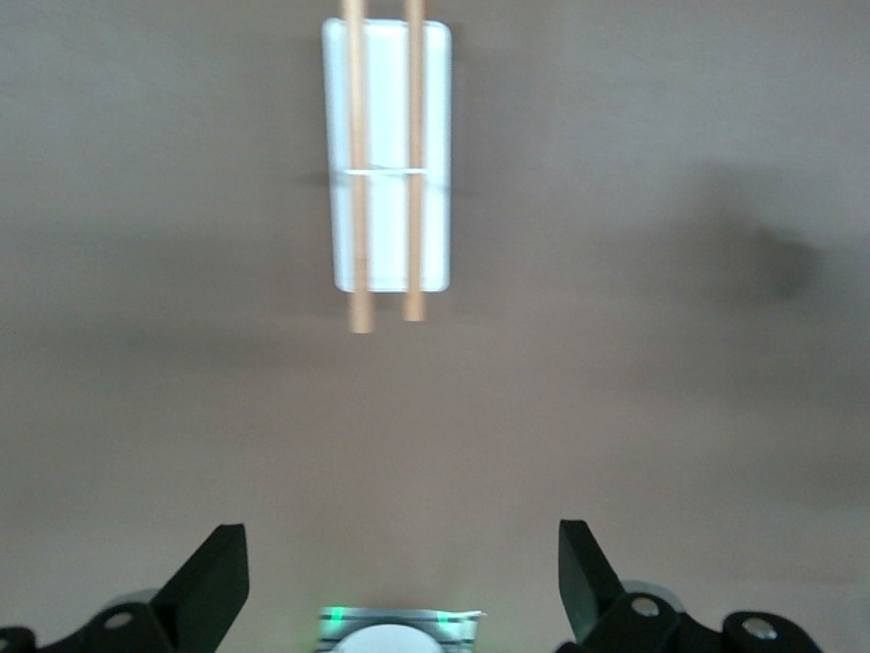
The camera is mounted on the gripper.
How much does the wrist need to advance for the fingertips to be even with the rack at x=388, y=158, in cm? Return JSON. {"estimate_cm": 33.9}
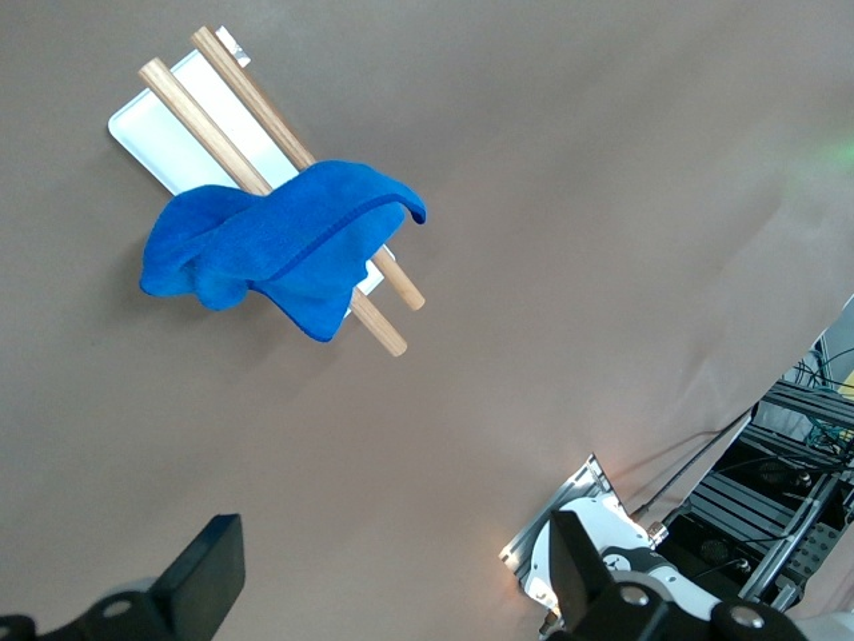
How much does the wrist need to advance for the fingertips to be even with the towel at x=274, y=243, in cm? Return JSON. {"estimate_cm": 14.7}
